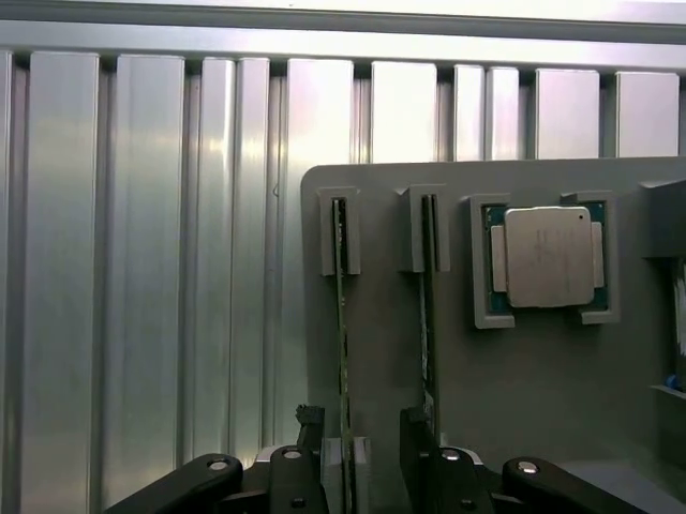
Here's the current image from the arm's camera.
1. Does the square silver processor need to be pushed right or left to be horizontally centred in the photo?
Left.
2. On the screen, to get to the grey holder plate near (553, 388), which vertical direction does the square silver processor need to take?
Down.
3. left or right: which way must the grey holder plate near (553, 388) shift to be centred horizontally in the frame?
Left.
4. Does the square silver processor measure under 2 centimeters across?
No.
